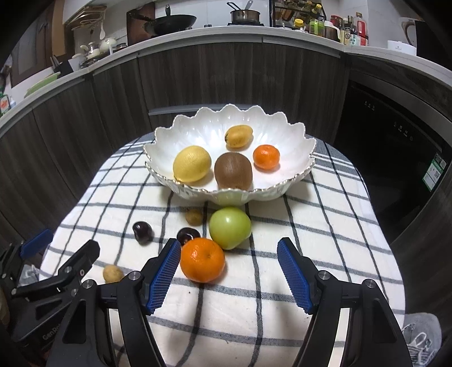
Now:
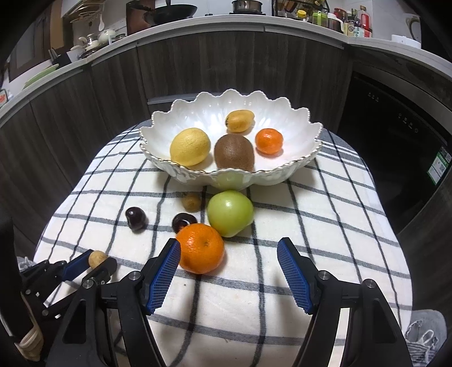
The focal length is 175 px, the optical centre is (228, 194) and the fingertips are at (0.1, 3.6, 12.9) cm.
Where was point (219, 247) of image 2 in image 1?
[220, 258]
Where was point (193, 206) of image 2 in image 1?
[196, 221]
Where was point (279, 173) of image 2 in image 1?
[274, 191]
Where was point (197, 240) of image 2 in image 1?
[201, 253]
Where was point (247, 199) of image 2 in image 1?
[245, 215]
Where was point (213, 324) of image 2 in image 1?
[216, 327]
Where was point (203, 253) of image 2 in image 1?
[206, 264]
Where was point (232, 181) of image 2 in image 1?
[231, 199]
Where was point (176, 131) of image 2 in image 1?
[179, 148]
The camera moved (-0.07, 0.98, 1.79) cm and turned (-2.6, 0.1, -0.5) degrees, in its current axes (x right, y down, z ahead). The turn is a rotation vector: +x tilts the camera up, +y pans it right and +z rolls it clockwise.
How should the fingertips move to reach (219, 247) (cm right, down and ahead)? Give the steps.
In image 1: (220, 258)
Lens distortion: small
With the camera's turn undone = (220, 258) rotated by (2.6, -0.1, 0.5) degrees = (219, 249)
Disparity in y = 249 - 247 = 2 px, too small to triangulate
Depth ≈ 14.6 cm
Right of the camera ≈ -0.8 cm
Down from the camera ≈ 4.6 cm
Offset = (right, down, depth) - fingertips = (-0.8, 4.6, 14.6) - (0.1, 3.6, 12.9) = (-0.9, 1.0, 1.7) cm
Between the fingers? maybe
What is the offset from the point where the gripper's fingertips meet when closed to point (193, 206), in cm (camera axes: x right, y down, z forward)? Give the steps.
In image 1: (196, 221)
Lens distortion: small
With the camera's turn undone = (196, 221) rotated by (2.6, -0.1, 0.5) degrees = (196, 213)
Disparity in y = 213 - 206 = 7 px, too small to triangulate
Depth ≈ 20.4 cm
Right of the camera ≈ -4.2 cm
Down from the camera ≈ 1.5 cm
Offset = (right, down, depth) - fingertips = (-4.2, 1.5, 20.4) - (0.1, 3.6, 12.9) = (-4.3, -2.1, 7.5) cm
Between the fingers? no
